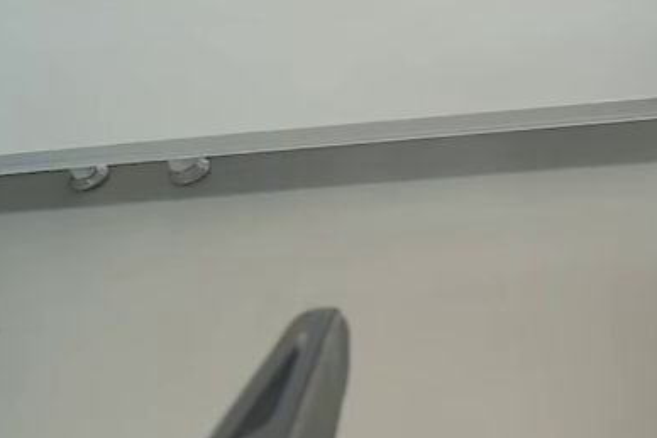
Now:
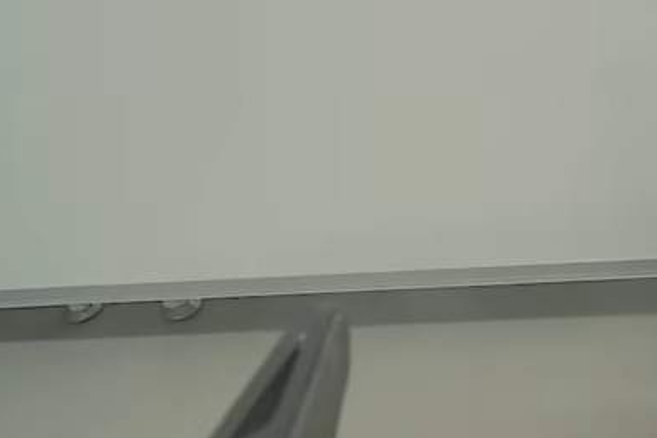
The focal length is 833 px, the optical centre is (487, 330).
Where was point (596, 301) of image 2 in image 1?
[627, 148]
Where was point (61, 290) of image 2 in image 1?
[60, 152]
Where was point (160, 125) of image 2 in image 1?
out of view
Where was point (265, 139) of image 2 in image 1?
out of view
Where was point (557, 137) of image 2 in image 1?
out of view
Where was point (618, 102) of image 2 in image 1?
out of view
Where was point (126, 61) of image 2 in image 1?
out of view
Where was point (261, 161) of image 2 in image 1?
out of view
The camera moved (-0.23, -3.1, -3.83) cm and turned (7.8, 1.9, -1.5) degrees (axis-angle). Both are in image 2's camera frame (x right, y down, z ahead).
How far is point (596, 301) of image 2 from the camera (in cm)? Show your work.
Same point in image 1: (627, 148)
Lens distortion: small
Corrected for the turn = (627, 148) rotated by (-7.8, -1.9, 1.5) degrees = (599, 268)
Disparity in y = 268 - 301 = -33 px
Pixels from centre = 268 - 330 = -62 px
Depth = (focal length × move down - pixels from centre × move ahead) / disparity = (833 × (-3.1) - (-62) × (-3.83)) / (-33) = (-2582.3 - 237.46) / (-33) = -2819.76 / (-33) = 85.4 cm
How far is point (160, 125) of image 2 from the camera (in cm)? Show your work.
Same point in image 1: out of view, so can't triangulate
Depth ≈ 67.0 cm
